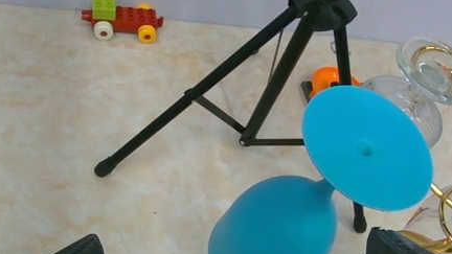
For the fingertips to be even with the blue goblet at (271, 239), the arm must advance 8 cm.
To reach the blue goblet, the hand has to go right.
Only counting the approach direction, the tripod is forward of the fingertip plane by 31 cm.
